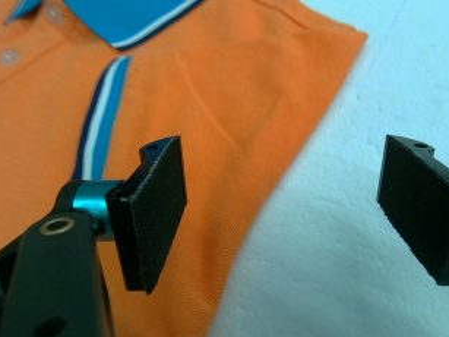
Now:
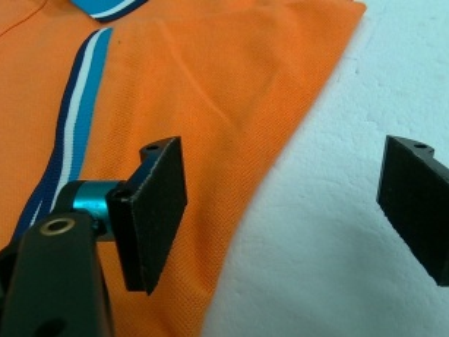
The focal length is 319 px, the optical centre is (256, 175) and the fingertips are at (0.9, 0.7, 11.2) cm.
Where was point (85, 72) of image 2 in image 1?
[105, 98]
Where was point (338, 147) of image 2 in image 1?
[339, 169]
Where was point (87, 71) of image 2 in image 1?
[106, 96]
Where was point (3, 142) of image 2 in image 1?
[29, 162]
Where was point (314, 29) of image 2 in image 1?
[317, 57]
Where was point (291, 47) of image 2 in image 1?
[296, 74]
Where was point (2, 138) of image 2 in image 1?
[28, 158]
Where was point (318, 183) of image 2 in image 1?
[318, 204]
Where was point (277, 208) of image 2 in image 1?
[279, 228]
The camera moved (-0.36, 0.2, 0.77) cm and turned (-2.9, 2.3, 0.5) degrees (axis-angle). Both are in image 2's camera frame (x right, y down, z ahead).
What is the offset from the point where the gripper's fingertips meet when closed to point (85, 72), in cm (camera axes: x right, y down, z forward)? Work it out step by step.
Same point in image 1: (105, 98)
Lens distortion: small
With the camera's turn undone = (105, 98) rotated by (2.9, -2.3, -0.5) degrees = (86, 80)
Shift in y = 80 - 72 = 8 px, too small to triangulate
Depth by eye ≈ 16.3 cm
Right of the camera = (x - centre x) × depth / focal length = (85 - 256) × 16.3 / 319 = -8.7 cm
Down from the camera = (y - centre y) × depth / focal length = (72 - 175) × 16.3 / 319 = -5.3 cm
Offset = (right, down, depth) - fingertips = (-8.7, -5.3, 16.3) - (0.9, 0.7, 11.2) = (-9.6, -6.0, 5.1) cm
Between the fingers? no
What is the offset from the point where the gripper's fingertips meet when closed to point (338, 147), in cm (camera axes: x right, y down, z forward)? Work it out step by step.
Same point in image 1: (339, 169)
Lens distortion: small, but there's too little parallax to triangulate reliably
Depth by eye ≈ 13.0 cm
Right of the camera = (x - centre x) × depth / focal length = (338 - 256) × 13.0 / 319 = 3.3 cm
Down from the camera = (y - centre y) × depth / focal length = (147 - 175) × 13.0 / 319 = -1.1 cm
Offset = (right, down, depth) - fingertips = (3.3, -1.1, 13.0) - (0.9, 0.7, 11.2) = (2.4, -1.8, 1.8) cm
Between the fingers? no
